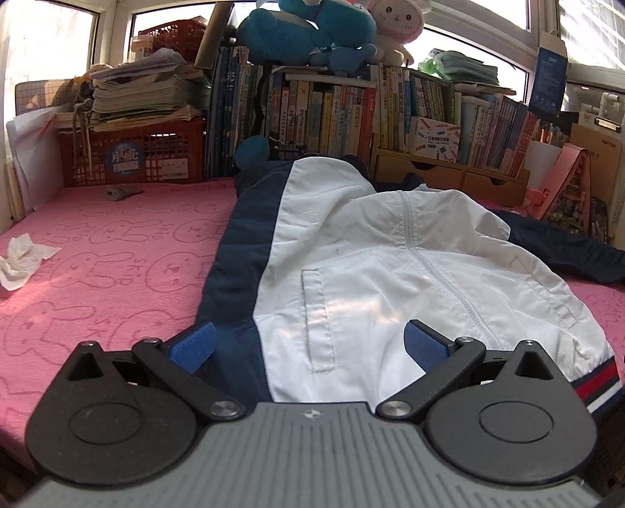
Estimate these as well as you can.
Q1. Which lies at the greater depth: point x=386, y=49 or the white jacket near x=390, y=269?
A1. point x=386, y=49

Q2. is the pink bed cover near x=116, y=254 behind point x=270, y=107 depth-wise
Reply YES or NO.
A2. NO.

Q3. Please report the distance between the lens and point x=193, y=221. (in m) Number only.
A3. 0.388

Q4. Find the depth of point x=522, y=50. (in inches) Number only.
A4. 24.1

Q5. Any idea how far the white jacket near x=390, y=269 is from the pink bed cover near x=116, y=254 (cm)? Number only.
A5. 31.9

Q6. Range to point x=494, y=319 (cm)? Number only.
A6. 24.5

